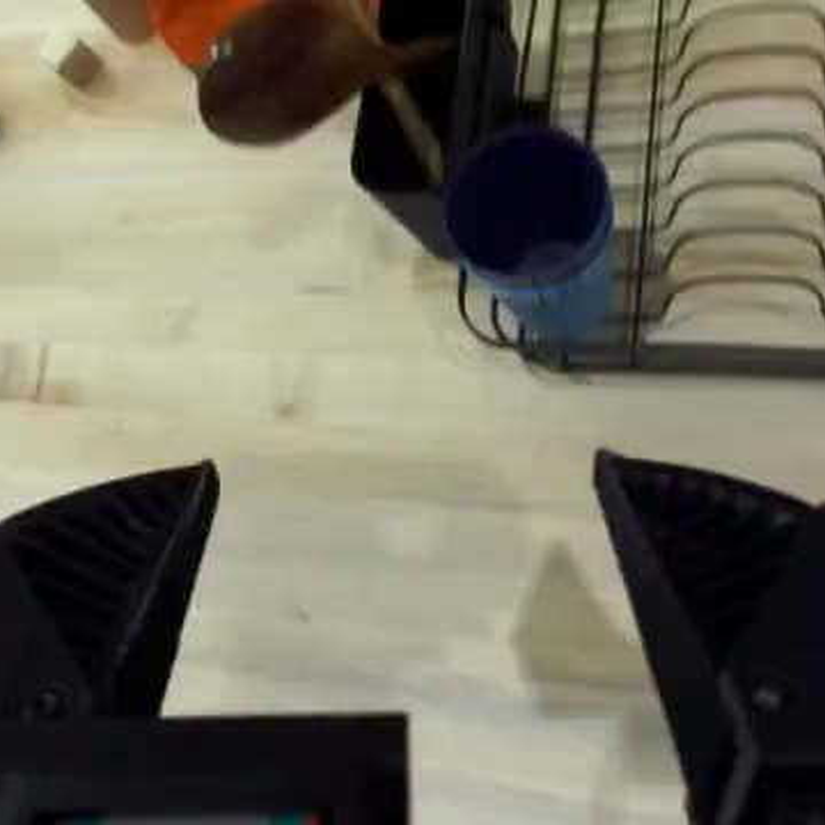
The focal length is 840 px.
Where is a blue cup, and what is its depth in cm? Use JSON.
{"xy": [530, 198], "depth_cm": 43.0}
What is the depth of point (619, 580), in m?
0.457
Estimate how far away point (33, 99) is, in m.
0.690
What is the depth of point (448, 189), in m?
0.390
